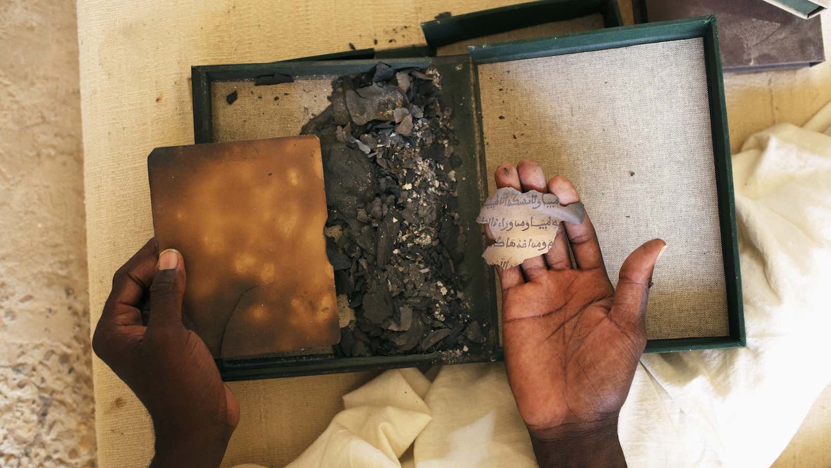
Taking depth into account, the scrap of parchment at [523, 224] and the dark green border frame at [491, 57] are 13.0 cm apart.
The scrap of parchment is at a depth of 47.4 cm.
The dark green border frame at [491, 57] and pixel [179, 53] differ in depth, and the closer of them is the dark green border frame at [491, 57].
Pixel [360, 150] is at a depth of 49.8 cm.
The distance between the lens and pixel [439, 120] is 51.1 cm.
